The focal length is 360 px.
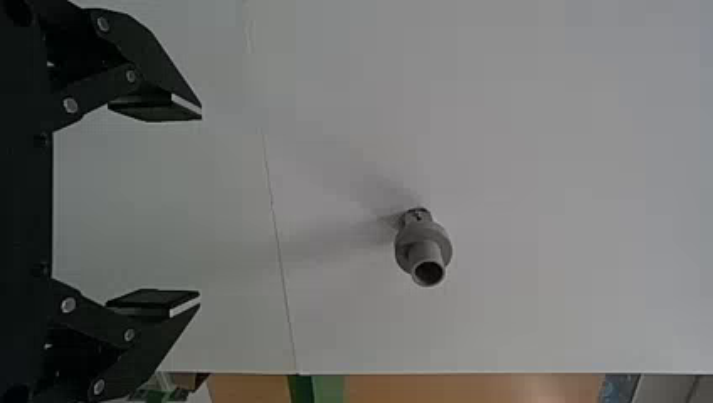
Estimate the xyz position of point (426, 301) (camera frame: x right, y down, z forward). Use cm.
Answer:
(10.9, 15.0, 55.7)

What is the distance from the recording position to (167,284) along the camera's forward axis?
0.560 meters

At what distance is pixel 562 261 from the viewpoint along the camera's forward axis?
0.518 m

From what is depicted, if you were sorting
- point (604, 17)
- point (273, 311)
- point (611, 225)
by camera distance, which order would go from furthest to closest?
1. point (273, 311)
2. point (611, 225)
3. point (604, 17)

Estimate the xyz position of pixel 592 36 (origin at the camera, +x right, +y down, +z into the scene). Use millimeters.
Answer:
(256, -181, 388)

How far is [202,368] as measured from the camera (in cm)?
63.1

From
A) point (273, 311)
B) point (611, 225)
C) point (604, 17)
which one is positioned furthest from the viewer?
point (273, 311)

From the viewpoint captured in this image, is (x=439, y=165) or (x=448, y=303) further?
(x=448, y=303)

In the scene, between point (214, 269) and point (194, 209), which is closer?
point (194, 209)

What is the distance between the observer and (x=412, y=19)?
390 millimetres

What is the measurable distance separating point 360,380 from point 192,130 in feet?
2.237

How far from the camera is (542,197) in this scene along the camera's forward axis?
0.476m

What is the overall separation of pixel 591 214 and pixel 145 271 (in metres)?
0.647

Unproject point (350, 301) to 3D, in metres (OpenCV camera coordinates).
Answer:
(-0.008, 0.151, 0.561)

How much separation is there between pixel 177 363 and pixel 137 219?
0.283m

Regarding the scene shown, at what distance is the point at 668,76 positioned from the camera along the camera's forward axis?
403 mm

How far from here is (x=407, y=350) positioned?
1.966 feet

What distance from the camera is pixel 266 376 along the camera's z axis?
88.7 centimetres

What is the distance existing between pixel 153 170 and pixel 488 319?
0.535 m

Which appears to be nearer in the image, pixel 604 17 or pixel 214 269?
pixel 604 17

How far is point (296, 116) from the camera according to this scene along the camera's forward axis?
441 millimetres

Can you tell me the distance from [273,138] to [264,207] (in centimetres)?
9.9

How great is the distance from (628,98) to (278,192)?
0.437m
